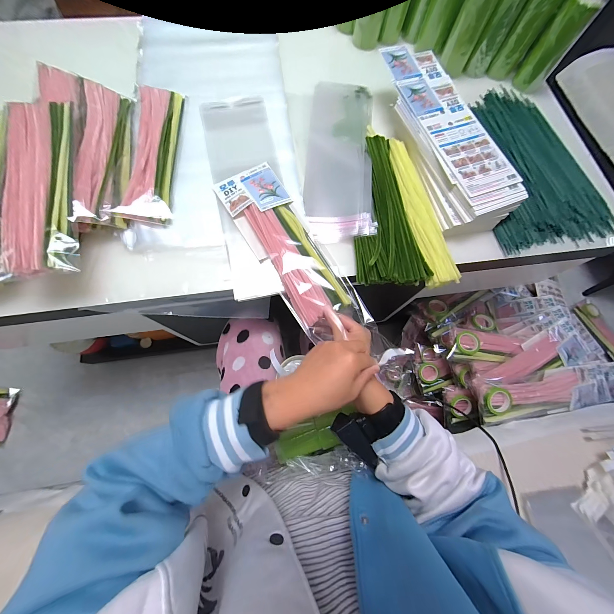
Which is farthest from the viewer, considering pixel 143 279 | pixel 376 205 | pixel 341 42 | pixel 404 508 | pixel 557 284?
pixel 557 284

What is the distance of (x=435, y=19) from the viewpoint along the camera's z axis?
59.8 centimetres

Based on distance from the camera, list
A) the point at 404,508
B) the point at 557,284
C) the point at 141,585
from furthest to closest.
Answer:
the point at 557,284 → the point at 404,508 → the point at 141,585

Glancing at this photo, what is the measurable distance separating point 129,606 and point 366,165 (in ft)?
2.003

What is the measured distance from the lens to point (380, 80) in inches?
28.47

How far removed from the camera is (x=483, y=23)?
0.549 meters

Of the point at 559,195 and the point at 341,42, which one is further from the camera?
the point at 341,42

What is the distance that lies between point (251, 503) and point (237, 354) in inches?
9.29

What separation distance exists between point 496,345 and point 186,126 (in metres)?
0.911

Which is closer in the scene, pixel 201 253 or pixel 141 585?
pixel 141 585

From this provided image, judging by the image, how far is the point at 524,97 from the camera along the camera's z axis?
24.69 inches

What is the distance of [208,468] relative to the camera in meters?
0.240

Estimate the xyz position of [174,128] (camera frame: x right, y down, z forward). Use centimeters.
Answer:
(-26.0, -34.9, 50.6)

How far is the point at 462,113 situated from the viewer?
19.06 inches

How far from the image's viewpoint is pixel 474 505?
28.6 cm

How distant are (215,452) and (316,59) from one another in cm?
97.1

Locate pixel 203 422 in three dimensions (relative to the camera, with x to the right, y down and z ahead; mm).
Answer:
(-100, 112, 249)

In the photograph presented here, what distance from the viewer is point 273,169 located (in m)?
0.489

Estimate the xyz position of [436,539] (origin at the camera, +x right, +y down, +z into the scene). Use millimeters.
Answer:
(135, 242, 269)

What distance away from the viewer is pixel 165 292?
16.71 inches

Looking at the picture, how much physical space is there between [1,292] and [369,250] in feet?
1.957

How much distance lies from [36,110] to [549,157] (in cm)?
96.8

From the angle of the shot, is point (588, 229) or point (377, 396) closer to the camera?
point (377, 396)
